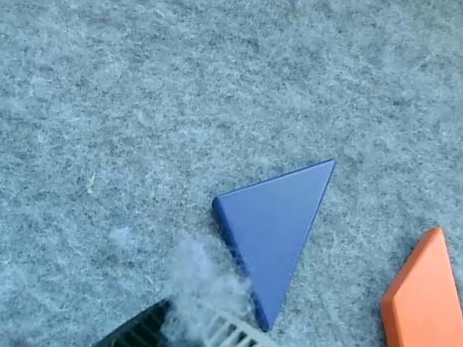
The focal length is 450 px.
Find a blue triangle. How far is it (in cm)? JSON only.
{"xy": [266, 218], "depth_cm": 14.6}
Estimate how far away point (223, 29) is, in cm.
17.1
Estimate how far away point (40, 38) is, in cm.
15.9
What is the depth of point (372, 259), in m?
0.156
